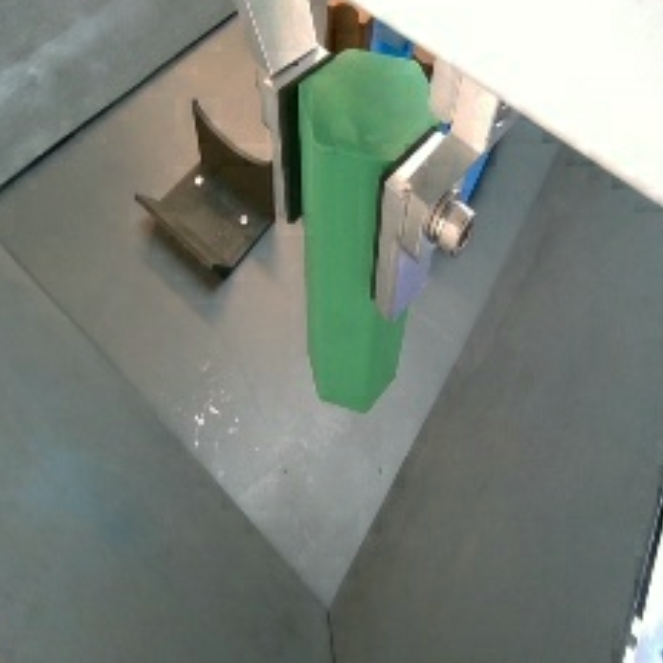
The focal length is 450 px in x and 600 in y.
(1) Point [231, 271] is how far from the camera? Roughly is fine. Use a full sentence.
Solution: Seen from the camera, point [231, 271] lies at a depth of 51 cm.
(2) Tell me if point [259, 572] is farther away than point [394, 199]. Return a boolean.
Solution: True
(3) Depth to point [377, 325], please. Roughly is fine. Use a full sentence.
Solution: In this image, the depth of point [377, 325] is roughly 15 cm.
